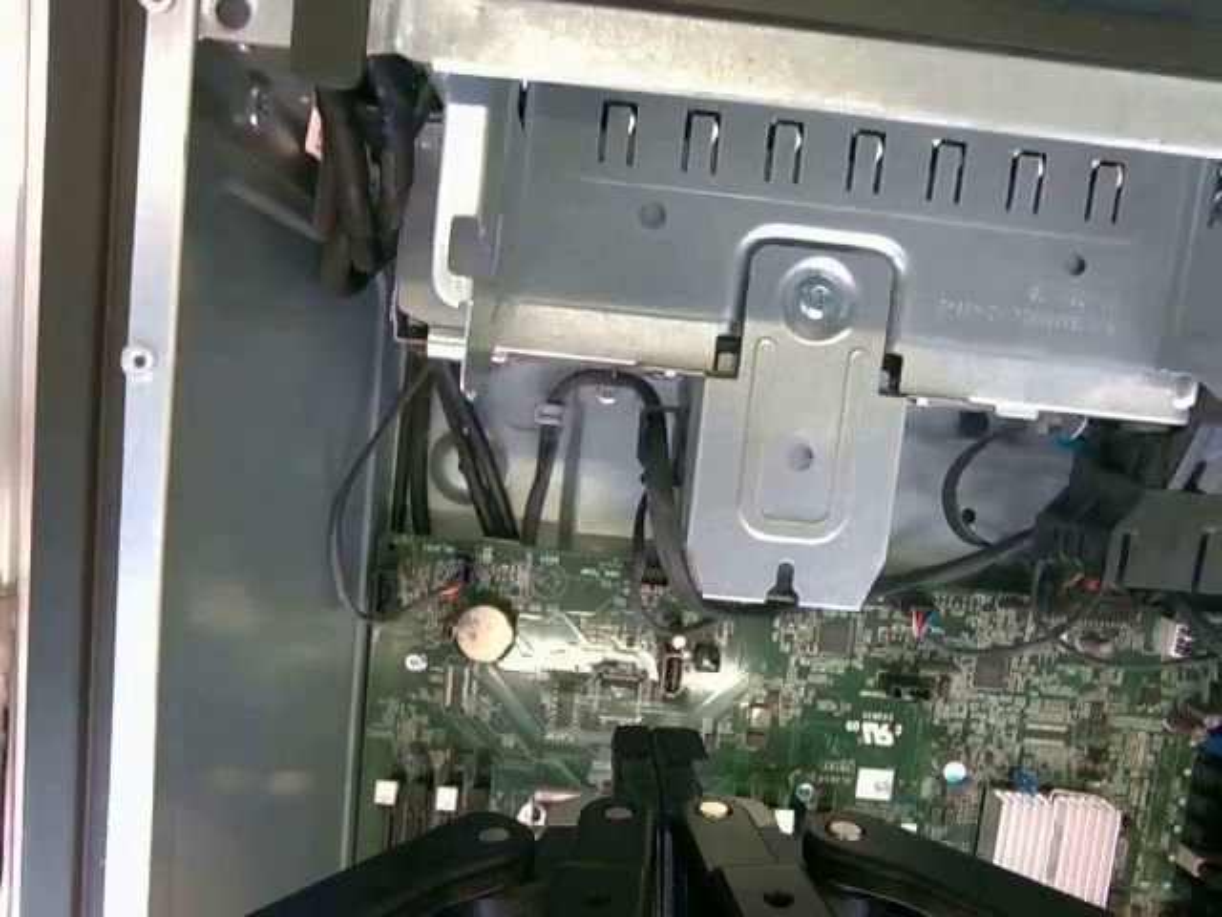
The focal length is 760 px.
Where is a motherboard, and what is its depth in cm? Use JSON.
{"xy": [821, 707], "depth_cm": 27.2}
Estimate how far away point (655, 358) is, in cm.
17.8
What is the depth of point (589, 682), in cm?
27.0
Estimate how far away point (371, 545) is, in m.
0.26
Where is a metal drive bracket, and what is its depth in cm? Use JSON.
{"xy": [795, 457], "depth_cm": 18.0}
